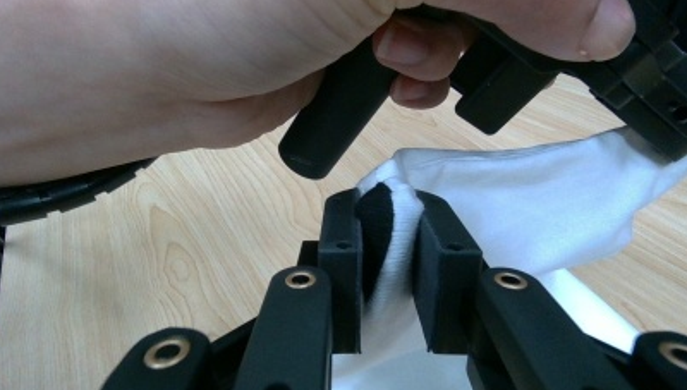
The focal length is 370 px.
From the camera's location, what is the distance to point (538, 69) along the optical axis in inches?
3.20

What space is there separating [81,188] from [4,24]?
0.041m

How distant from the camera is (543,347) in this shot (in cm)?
6.4

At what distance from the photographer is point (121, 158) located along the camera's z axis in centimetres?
10.2

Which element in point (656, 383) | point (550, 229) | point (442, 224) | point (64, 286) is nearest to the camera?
point (656, 383)

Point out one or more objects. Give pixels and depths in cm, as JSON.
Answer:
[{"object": "white cloth", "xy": [535, 213], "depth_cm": 13.3}]

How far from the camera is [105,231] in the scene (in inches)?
12.83

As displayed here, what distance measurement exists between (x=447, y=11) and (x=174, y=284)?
0.263 meters

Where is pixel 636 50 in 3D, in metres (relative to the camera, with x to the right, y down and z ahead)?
(0.059, -0.029, 0.074)

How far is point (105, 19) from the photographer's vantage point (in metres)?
0.062

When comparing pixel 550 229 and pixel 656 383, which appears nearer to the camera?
pixel 656 383

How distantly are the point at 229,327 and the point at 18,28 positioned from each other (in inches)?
8.13

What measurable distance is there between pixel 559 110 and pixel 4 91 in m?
0.440

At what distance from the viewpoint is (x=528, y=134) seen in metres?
0.366

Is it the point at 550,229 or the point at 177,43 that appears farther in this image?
the point at 550,229

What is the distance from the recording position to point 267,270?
0.276m

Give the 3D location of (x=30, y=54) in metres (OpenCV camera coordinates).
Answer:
(-0.066, -0.030, 0.079)

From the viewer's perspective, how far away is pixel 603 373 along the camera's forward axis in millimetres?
58
